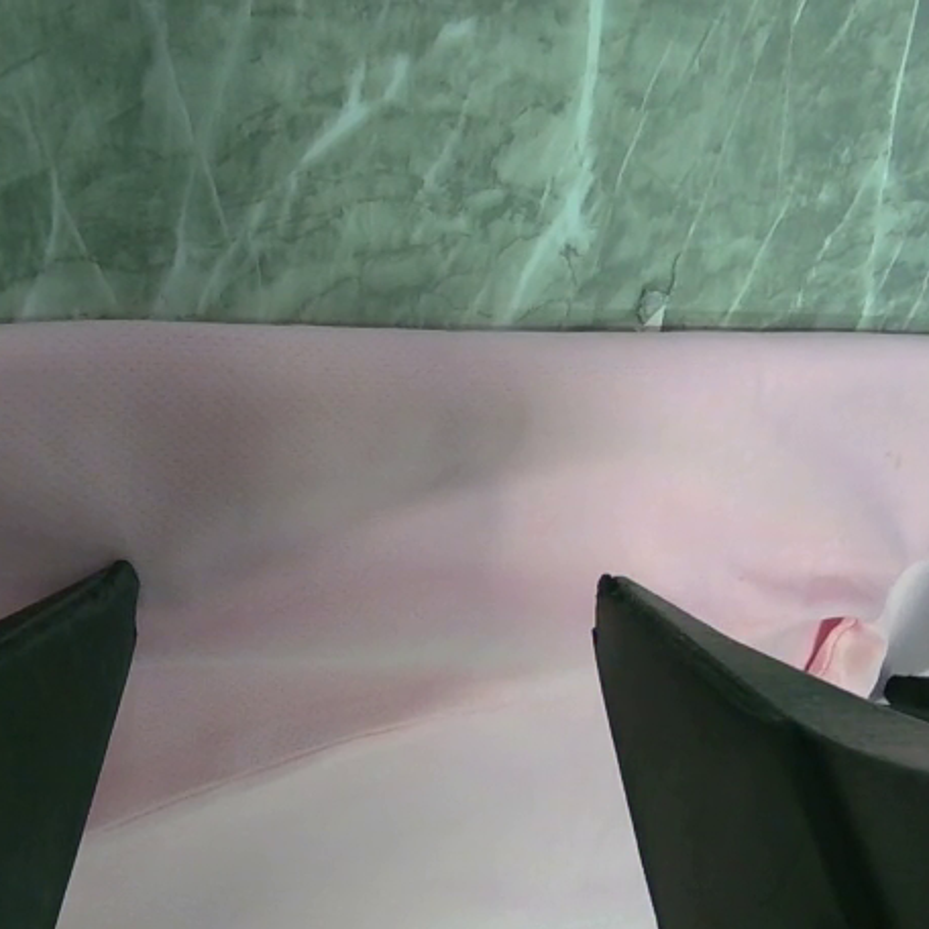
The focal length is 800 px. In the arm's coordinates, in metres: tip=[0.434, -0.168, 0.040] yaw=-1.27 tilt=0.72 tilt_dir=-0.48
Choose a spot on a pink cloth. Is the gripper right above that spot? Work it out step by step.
Pink cloth: at (363, 779)
Where the gripper would land: (304, 537)
Error right in the image ≈ 0.015 m
Error up in the image ≈ -0.076 m
Image right, in the arm's axes = (cos(yaw), sin(yaw)) = (cos(-1.27), sin(-1.27)) = (0.296, -0.955)
Image up, in the arm's axes = (-sin(yaw), cos(yaw)) = (0.955, 0.296)
Move = error right × image right + error up × image up = 0.015 × (0.296, -0.955) + (-0.076) × (0.955, 0.296) = (-0.068, -0.037) m
Target = tip + move = (0.434, -0.168) + (-0.068, -0.037) = (0.366, -0.205) m
Length of the move = √((-0.068)² + (-0.037)²) = 0.077 m
Lined up (within 0.02 m)? 0.077 ≥ 0.02, so no
